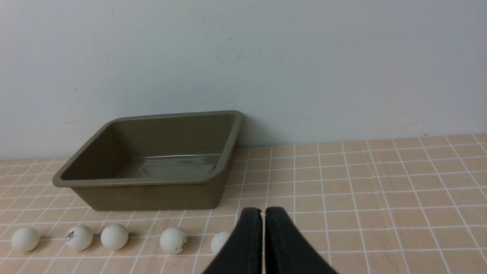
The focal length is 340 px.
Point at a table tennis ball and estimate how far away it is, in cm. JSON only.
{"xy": [173, 242], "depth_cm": 50.1}
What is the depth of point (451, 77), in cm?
60.4
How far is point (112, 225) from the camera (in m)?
0.543
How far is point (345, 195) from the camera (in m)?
0.572
